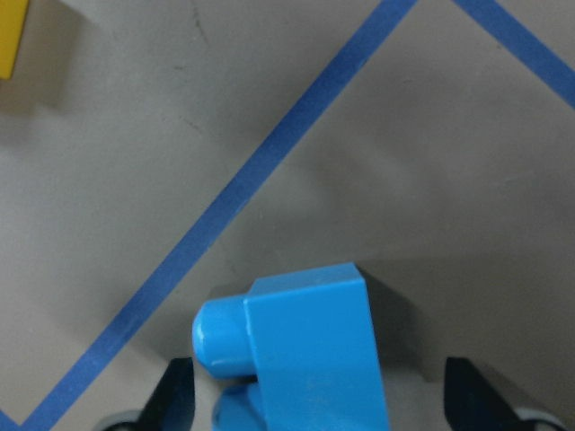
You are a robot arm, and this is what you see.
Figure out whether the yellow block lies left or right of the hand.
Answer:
left
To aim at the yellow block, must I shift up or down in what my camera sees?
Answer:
up
